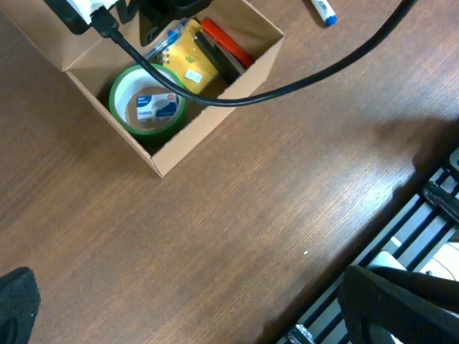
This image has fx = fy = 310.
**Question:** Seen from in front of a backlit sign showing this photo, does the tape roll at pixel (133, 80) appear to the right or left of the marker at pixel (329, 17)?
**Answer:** Left.

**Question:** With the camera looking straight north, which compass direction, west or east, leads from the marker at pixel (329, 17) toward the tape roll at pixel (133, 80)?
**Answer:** West.

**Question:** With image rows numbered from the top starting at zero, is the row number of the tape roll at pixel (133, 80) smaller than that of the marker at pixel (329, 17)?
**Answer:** No.

